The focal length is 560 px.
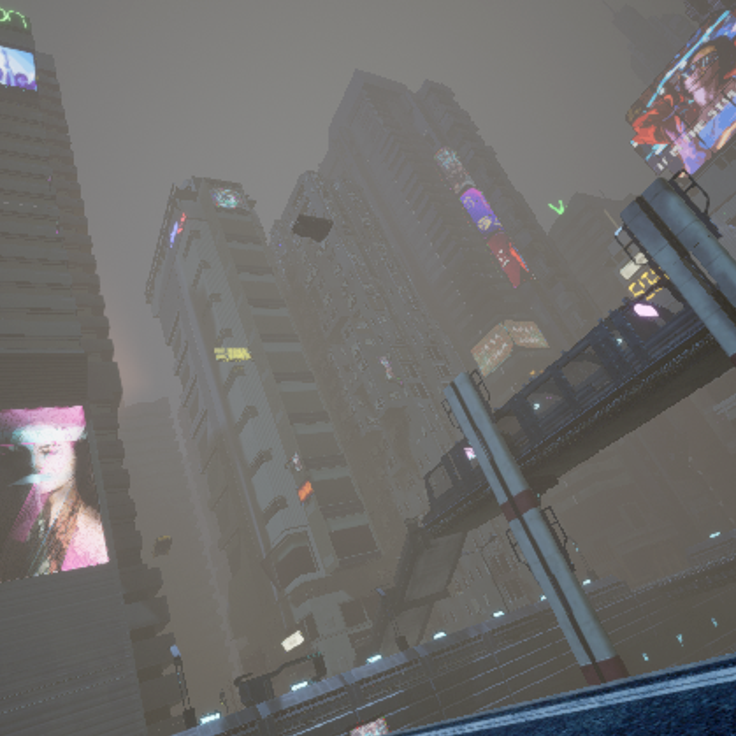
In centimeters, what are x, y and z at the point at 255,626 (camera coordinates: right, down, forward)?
(-1421, 3249, 6675)

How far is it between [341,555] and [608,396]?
37537mm

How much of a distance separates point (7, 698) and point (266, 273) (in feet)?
189

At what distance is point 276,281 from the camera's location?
78.5 metres

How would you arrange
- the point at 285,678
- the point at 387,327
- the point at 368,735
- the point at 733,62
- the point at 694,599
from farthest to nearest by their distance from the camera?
1. the point at 733,62
2. the point at 387,327
3. the point at 285,678
4. the point at 694,599
5. the point at 368,735

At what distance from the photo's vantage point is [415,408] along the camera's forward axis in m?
72.9

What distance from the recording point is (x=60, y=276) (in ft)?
168

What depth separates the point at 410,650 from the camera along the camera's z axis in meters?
37.3

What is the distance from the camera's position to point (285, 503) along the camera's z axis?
61.4 meters

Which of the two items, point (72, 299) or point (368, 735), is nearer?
point (368, 735)

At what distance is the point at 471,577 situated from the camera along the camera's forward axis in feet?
214

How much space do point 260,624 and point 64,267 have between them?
46776mm

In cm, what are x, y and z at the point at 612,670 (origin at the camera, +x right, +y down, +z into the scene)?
(1169, 1470, 2672)

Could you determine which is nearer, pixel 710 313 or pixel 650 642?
pixel 710 313

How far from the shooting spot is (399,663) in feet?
118

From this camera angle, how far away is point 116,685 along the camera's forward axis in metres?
36.0

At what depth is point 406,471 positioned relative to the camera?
76.7 m

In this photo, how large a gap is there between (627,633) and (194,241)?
69469 millimetres

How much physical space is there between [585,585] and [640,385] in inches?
1147

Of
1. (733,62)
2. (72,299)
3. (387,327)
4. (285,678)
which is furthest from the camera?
(733,62)

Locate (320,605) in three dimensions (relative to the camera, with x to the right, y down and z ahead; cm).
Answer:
(-502, 2459, 5557)

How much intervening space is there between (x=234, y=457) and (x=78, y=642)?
3443 cm

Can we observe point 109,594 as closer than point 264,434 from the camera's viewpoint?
Yes
